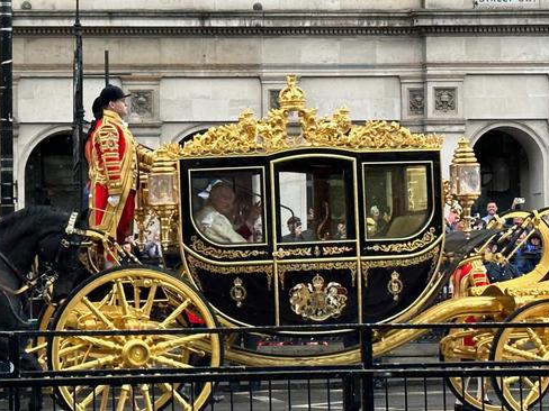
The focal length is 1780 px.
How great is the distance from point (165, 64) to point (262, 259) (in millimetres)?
23672

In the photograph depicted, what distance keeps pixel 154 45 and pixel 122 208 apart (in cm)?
2300

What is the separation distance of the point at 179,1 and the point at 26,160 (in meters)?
4.89

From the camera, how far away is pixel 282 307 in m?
16.2

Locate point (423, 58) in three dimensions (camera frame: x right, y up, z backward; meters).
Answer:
(3.39, 3.34, -40.35)

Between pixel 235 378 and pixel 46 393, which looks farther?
pixel 46 393

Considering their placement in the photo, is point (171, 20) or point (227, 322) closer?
point (227, 322)

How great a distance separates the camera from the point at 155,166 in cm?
1615

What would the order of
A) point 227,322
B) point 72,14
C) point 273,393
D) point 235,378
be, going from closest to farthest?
point 235,378
point 227,322
point 273,393
point 72,14

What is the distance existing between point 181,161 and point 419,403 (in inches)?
163

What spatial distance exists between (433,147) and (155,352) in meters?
3.34

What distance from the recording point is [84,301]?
15.7 m

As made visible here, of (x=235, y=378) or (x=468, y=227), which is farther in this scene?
(x=468, y=227)

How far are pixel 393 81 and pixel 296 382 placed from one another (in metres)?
20.9

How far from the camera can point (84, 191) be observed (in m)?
22.1

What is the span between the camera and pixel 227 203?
16.3 m

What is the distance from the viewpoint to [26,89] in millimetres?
38990

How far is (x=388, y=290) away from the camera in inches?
648

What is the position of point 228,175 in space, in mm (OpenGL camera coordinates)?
(-417, 273, -16249)

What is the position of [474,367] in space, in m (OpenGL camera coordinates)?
(1.36, -1.10, -12.06)

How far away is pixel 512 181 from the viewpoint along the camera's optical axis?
143ft

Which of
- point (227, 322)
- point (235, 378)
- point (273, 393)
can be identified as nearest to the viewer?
point (235, 378)

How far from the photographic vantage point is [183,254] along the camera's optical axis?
639 inches
